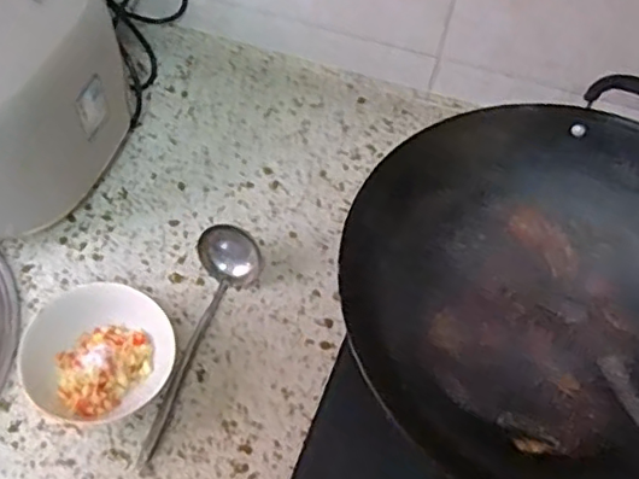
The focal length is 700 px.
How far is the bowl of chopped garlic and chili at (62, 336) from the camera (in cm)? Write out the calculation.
Edge pixels: (17, 354), (176, 354)
Actual size ≈ 14.7 cm
Apparent size = 176 - 17 = 159 px
Distance from the camera = focal length * actual size / apparent size = 700 * 14.7 / 159 = 64.7 cm
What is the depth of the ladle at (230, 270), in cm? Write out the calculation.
Edge pixels: (212, 225), (146, 468)
Actual size ≈ 23.4 cm
Apparent size = sqrt((212 - 146)^2 + (468 - 225)^2) = 252 px
Distance from the camera = focal length * actual size / apparent size = 700 * 23.4 / 252 = 65.0 cm
